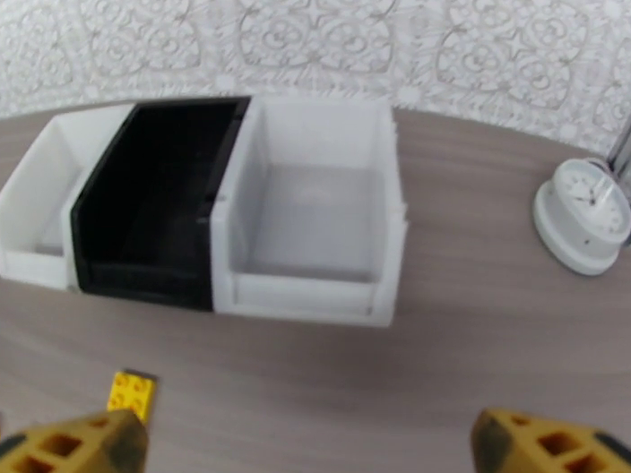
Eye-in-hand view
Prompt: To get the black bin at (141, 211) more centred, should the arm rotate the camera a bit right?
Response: No.

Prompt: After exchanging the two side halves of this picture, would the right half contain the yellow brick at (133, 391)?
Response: Yes.

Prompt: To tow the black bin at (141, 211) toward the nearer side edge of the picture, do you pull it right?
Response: No.

